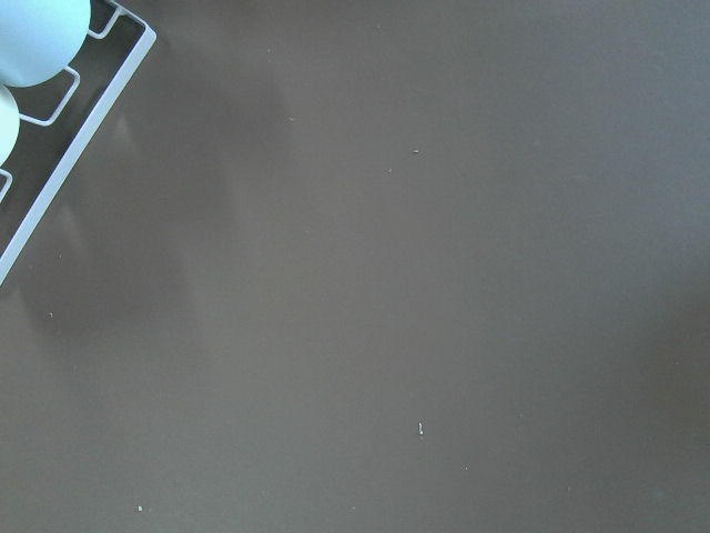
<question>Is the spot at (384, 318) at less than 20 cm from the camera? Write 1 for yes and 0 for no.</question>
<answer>0</answer>
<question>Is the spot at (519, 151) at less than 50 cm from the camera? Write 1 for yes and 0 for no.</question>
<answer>1</answer>
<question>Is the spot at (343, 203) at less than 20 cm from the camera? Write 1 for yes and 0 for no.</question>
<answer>0</answer>
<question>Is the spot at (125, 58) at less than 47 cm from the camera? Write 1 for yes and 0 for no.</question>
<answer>1</answer>
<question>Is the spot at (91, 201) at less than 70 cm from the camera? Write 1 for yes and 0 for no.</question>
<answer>1</answer>
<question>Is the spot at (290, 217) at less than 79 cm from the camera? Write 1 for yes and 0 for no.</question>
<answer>1</answer>
